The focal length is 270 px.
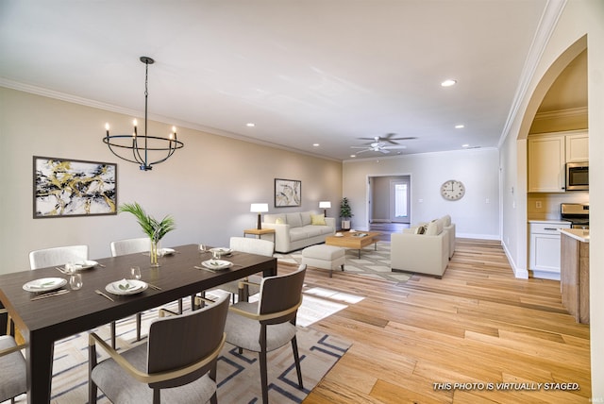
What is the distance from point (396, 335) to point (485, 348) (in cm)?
72

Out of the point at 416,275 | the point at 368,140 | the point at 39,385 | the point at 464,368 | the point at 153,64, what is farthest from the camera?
the point at 368,140

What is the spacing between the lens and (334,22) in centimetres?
215

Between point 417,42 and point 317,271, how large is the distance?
3568 millimetres

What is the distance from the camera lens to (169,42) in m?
2.43

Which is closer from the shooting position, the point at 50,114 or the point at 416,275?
the point at 50,114

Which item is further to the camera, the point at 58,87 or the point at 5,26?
the point at 58,87

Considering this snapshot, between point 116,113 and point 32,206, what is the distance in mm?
1672

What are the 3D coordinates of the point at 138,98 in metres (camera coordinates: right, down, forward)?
(-2.29, -1.45, 3.78)

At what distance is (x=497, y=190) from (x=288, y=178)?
597cm

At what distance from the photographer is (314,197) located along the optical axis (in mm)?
8883

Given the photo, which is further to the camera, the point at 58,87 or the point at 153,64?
the point at 58,87

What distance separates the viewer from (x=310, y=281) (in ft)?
13.6

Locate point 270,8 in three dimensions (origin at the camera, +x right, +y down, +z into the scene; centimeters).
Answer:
(-23, -142, 199)

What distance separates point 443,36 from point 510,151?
390 cm

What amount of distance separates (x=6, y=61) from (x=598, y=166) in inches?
193

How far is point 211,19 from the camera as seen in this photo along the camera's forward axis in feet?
6.92

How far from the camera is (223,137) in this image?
18.9ft

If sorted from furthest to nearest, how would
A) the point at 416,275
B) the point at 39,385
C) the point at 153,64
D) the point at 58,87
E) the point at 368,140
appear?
the point at 368,140
the point at 416,275
the point at 58,87
the point at 153,64
the point at 39,385

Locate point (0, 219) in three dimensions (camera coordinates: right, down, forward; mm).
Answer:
(-3533, 205, 3168)

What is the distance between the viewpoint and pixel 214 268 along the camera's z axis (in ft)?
6.59

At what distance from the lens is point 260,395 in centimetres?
180

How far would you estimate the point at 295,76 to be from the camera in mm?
3143
